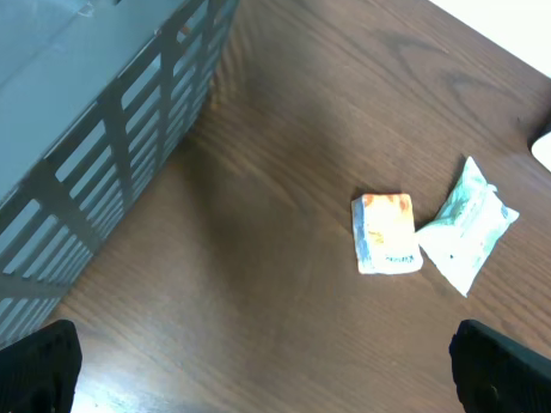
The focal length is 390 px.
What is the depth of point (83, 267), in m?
0.300
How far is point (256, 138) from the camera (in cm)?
39.3
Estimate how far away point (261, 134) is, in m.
0.396
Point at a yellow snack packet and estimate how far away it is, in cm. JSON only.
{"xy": [387, 253], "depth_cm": 36.2}
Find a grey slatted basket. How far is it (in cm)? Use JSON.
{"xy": [159, 84], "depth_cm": 18.0}
